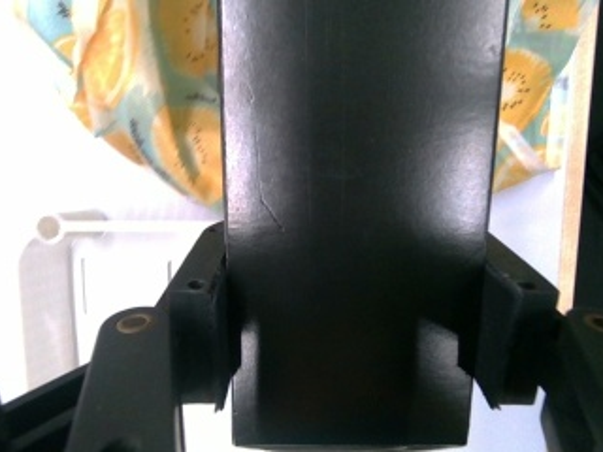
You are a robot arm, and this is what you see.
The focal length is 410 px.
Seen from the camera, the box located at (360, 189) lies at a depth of 8 cm.
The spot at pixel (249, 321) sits 8 cm from the camera.
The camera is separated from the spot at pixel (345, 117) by 7 cm.
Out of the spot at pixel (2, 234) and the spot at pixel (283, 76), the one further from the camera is the spot at pixel (2, 234).
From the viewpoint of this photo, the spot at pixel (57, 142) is 24 cm away.
